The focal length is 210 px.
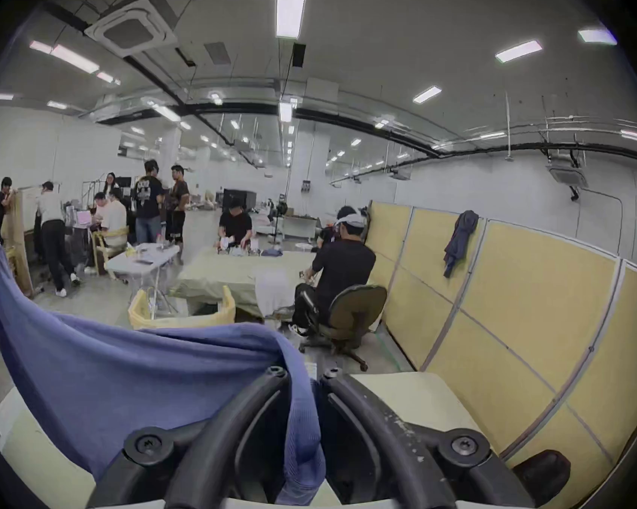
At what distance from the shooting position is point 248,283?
1742 mm

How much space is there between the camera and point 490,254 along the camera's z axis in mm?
1098

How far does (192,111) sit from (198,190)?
267.7cm

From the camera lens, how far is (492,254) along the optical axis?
1.087 meters

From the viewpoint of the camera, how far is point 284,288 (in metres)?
1.838

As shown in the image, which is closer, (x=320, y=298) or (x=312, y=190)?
(x=320, y=298)

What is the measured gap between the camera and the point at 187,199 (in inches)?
109.00

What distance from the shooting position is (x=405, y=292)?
78.37 inches

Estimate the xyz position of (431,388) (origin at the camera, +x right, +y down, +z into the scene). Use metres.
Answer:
(0.589, 0.677, 0.848)

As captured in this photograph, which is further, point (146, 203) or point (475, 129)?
point (475, 129)

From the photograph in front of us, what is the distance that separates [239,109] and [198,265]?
16.401 ft

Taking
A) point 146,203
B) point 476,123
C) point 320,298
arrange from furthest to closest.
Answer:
point 476,123
point 146,203
point 320,298

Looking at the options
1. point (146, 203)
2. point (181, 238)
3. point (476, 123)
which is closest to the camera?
point (146, 203)

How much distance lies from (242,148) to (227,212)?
14.929 feet

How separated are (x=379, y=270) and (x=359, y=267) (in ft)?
4.258

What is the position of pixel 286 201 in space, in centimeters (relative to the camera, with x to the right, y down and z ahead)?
(-92.0, -156.1, 603.2)

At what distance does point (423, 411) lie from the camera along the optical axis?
2.299 ft

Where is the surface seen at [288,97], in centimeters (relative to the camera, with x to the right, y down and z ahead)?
(-80.5, -444.1, 491.8)

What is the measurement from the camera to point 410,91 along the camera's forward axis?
4.754m

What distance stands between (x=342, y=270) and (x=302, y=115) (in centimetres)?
525.5

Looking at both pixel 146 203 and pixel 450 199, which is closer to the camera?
pixel 146 203

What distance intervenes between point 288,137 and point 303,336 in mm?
6190

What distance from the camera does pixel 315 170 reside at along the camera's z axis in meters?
5.972
